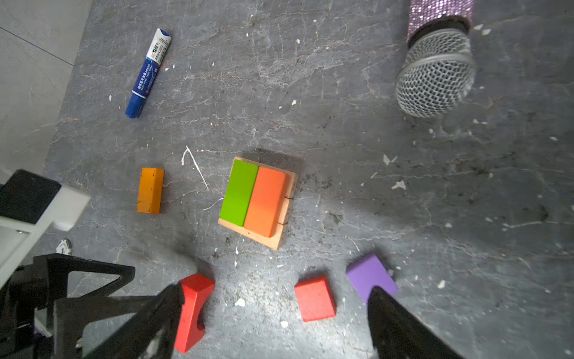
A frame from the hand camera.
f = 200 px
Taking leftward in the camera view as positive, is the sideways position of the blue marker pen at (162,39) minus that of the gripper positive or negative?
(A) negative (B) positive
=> (B)
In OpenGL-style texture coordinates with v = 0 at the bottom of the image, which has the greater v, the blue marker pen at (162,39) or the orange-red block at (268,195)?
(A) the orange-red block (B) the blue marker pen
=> (B)
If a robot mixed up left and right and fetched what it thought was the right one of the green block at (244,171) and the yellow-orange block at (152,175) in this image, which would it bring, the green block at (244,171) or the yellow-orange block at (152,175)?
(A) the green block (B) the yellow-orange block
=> (B)
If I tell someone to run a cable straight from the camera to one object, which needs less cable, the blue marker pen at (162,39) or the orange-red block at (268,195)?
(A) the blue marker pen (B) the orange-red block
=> (B)
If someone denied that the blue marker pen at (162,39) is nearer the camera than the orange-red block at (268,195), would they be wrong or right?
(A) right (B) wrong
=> (A)
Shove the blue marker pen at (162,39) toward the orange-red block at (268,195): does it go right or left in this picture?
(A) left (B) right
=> (B)
